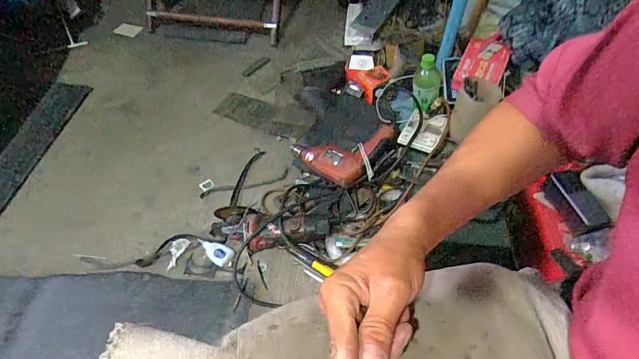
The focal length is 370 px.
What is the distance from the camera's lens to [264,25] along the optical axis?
1.065 metres

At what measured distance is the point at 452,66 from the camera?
0.829m

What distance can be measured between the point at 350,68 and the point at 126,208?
66.6 centimetres

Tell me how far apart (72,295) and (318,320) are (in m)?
0.657

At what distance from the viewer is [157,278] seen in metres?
0.780

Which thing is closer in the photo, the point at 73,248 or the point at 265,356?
the point at 265,356

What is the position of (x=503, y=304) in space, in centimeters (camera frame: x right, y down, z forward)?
(17.5, 11.8, 35.5)

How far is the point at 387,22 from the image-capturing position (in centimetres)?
96.4

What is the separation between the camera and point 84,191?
33.78 inches

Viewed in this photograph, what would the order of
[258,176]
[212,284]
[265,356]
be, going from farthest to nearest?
[258,176] → [212,284] → [265,356]

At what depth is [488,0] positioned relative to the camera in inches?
31.07

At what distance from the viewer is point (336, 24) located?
1.038m

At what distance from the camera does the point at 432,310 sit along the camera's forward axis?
35.8 cm

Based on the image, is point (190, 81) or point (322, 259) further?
point (190, 81)

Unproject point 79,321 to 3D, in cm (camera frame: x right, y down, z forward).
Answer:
(-46.5, 27.6, 72.6)

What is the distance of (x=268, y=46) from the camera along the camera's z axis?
1107 mm

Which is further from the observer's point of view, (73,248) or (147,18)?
(147,18)

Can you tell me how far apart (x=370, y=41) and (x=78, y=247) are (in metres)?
0.873

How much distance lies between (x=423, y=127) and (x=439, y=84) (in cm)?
13.4

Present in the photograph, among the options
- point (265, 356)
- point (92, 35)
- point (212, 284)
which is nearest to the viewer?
point (265, 356)

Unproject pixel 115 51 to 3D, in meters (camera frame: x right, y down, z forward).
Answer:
(-0.600, -0.377, 1.101)

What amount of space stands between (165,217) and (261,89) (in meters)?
0.463

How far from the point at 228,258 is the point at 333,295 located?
568 mm
